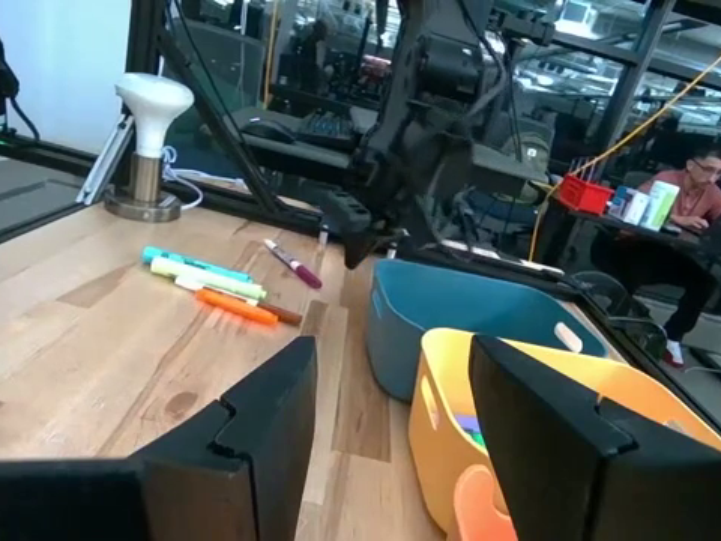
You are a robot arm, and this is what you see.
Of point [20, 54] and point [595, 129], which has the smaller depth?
point [20, 54]
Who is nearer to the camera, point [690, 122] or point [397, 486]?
point [397, 486]
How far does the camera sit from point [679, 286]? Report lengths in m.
2.59 m
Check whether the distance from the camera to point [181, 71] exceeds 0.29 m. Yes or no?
yes
